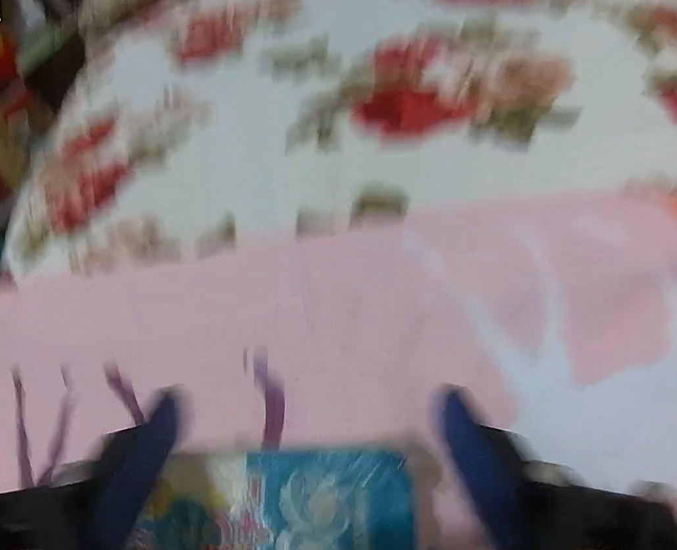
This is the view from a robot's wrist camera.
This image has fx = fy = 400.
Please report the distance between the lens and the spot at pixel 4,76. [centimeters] 108.2
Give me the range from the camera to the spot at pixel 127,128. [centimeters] 42.0
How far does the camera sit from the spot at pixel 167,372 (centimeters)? 16.3
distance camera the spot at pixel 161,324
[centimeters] 17.9
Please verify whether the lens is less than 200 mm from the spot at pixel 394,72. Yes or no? No
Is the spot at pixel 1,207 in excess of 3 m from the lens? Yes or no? No
